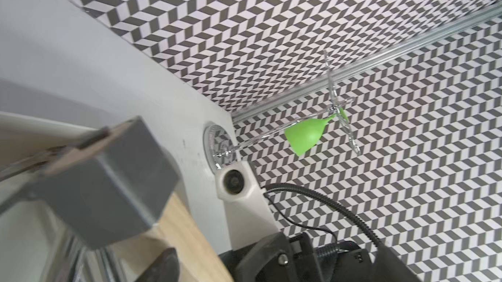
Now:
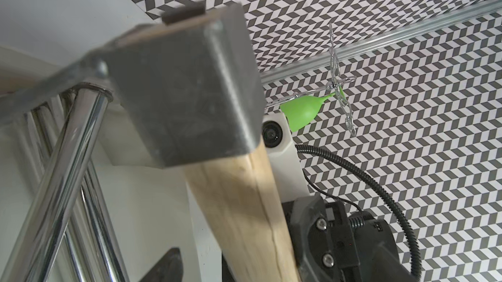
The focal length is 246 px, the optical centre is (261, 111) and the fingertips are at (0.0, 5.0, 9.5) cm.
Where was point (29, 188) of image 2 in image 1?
[48, 240]
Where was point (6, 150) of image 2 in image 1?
[31, 212]
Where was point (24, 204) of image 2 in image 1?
[44, 254]
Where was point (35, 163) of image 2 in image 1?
[55, 219]
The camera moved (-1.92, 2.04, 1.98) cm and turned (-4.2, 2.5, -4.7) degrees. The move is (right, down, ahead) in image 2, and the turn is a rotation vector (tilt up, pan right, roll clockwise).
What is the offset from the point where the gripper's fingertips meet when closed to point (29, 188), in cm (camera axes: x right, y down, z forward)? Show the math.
Match in image 1: (48, 240)
Lens distortion: small, but non-square pixels can throw off triangulation
Depth by eye ≈ 22.0 cm
Right of the camera ≈ -21.0 cm
Down from the camera ≈ 6.4 cm
From the fingertips = (right, down, depth) - fingertips = (-21.0, 6.4, 22.0) - (0.0, 5.0, 9.5) = (-21.0, 1.4, 12.5) cm
Would closing now pinch that exact spot? no
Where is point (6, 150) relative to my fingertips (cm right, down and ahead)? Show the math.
Match in image 1: (31, 212)
Lens distortion: small, but non-square pixels can throw off triangulation
Depth by eye ≈ 21.1 cm
Right of the camera ≈ -22.0 cm
Down from the camera ≈ 3.1 cm
From the fingertips = (right, down, depth) - fingertips = (-22.0, 3.1, 21.1) - (0.0, 5.0, 9.5) = (-22.0, -1.9, 11.6) cm
Would closing now pinch that exact spot? no
